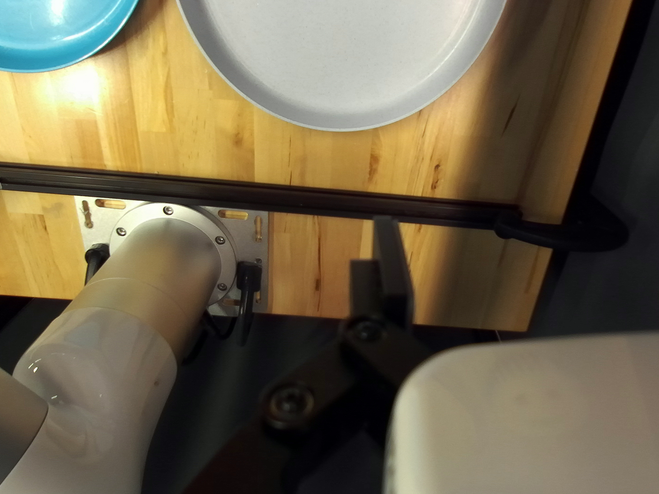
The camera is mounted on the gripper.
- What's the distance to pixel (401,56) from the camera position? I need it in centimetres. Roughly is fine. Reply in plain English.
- Measured from the camera, pixel (401,56) is 40cm away.
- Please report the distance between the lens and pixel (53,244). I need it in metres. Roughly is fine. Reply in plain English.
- Pixel (53,244) has a depth from the camera of 0.50m.
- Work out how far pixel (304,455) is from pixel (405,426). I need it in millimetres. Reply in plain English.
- A straight line from pixel (304,455) to pixel (405,426) would be 29mm long.
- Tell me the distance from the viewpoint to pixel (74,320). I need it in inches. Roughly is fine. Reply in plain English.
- Pixel (74,320) sits 13in from the camera.
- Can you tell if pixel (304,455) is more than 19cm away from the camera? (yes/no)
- No.
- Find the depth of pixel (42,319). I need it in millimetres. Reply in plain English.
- The camera is separated from pixel (42,319) by 725mm.
